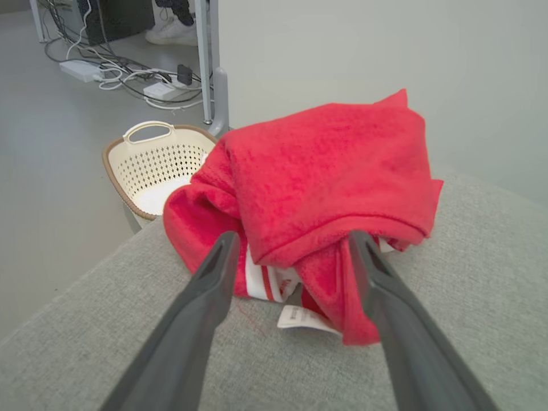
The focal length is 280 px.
**Point (x=59, y=307) or the white sewn-in label at (x=301, y=317): which one is nearer the camera?**
The white sewn-in label at (x=301, y=317) is nearer the lens.

**Quick one: depth of point (x=269, y=133), in centimetres?**
Maybe 16.7 centimeters.

**please estimate depth for point (x=247, y=333)
In centimetres, please.**
15.1 centimeters or so.

**Which one's nearer, point (x=91, y=282) or point (x=403, y=117)?**
Should be point (x=403, y=117).

**If you measured straight from the white sewn-in label at (x=301, y=317) to point (x=172, y=350) with a ruler, what would you get, in centimetres?**
Just about 7.6 centimeters.

**how far is point (x=91, y=282) from point (x=247, y=333) in real life
In centimetres, please.**
I get 11.0 centimeters.

**Compute the norm of the vector from point (x=59, y=307) to point (x=269, y=133). In centimetres, please.**
About 16.4 centimeters.

**In this picture, how far from the camera is point (x=509, y=375), in centimetres?**
Approximately 13.0 centimeters.

